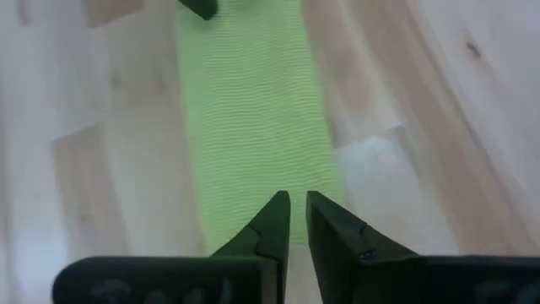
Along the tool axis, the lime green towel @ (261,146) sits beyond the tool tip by 6 cm.
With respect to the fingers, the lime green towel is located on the left.
